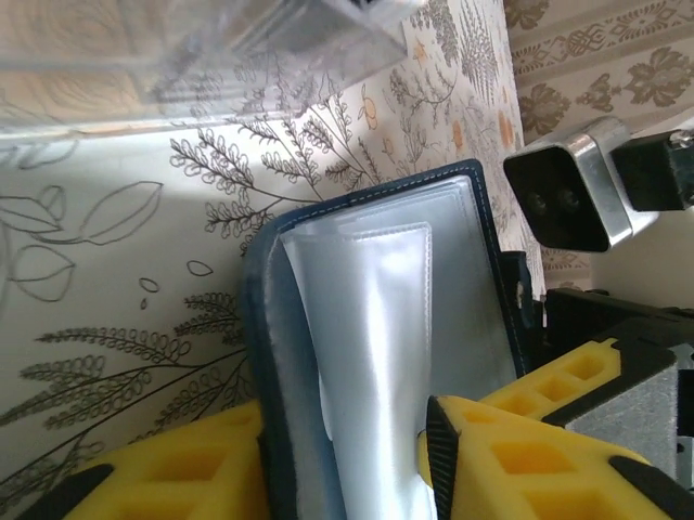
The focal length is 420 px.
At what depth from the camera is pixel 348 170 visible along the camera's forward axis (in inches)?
6.29

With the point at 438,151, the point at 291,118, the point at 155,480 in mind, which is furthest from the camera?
the point at 438,151

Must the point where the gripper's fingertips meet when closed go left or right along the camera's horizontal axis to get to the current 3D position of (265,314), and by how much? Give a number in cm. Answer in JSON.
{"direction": "left", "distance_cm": 2.0}

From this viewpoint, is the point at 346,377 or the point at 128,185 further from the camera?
the point at 346,377

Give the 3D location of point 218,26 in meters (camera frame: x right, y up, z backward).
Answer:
(-0.035, 0.061, -0.110)

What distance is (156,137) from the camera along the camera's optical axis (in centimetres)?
9.1

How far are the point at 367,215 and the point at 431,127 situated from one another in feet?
0.47

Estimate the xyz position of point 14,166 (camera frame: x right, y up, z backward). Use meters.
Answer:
(-0.055, 0.015, -0.068)

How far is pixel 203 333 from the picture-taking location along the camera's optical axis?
97 mm

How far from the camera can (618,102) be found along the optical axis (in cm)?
53.2

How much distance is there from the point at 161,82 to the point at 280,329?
6.1 cm

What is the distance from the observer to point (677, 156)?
0.412 ft

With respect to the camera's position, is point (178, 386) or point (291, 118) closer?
point (178, 386)

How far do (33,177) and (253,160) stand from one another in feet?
0.18

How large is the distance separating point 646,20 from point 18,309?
66.3cm

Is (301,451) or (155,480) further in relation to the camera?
(301,451)

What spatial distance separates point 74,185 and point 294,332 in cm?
5.3

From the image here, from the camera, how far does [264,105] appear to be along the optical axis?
0.12 meters

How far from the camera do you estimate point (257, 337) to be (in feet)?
0.30

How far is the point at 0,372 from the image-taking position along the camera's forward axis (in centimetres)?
6.4

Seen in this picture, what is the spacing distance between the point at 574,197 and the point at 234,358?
12.3cm

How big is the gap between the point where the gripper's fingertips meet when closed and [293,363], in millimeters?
19

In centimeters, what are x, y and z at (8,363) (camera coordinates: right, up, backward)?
(-5.3, -1.6, -6.5)

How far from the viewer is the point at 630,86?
1.714 feet

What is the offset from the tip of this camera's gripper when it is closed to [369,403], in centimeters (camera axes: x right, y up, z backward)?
(0.3, -0.2, -1.2)

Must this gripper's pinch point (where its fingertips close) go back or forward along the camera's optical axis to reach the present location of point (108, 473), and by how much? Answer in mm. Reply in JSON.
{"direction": "back", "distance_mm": 32}

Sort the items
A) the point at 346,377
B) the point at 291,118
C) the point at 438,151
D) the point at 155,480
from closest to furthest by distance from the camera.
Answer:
the point at 155,480 < the point at 346,377 < the point at 291,118 < the point at 438,151
